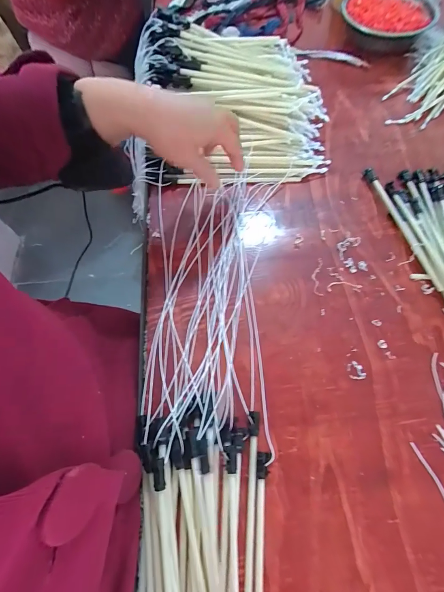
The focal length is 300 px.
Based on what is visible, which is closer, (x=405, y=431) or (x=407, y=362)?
(x=405, y=431)

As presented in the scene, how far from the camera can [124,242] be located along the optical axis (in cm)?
114.3

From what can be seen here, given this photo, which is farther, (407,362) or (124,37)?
(124,37)

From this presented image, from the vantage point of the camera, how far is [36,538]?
5.36 inches

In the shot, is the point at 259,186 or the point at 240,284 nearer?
the point at 240,284

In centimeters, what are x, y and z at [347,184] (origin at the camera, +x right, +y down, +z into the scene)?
(18.2, -16.0, 43.3)

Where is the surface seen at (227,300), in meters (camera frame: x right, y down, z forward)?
(0.007, 0.006, 0.354)

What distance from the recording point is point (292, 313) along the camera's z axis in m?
0.347

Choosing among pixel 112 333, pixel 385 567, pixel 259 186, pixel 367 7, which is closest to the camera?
pixel 385 567

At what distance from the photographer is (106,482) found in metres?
0.181

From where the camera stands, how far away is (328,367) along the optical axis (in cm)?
31.6

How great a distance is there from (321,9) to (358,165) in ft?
1.512

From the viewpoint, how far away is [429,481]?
266mm

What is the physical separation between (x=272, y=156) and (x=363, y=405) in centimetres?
34.8

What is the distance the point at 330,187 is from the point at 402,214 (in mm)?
103

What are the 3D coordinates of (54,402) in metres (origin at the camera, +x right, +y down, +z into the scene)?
(-0.097, 0.063, 0.170)

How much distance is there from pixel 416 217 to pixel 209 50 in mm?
360

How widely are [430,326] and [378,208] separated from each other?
0.176 metres

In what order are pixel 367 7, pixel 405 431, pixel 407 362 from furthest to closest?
1. pixel 367 7
2. pixel 407 362
3. pixel 405 431

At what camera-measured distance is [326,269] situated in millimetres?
369

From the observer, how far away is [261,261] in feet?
1.246

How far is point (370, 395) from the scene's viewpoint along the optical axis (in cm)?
30.1

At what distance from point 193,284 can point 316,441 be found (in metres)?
0.220
